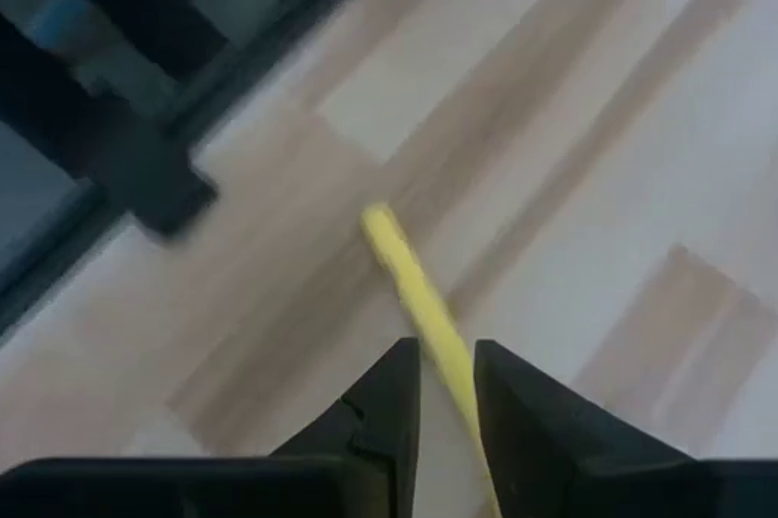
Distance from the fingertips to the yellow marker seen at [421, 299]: 3.6cm.
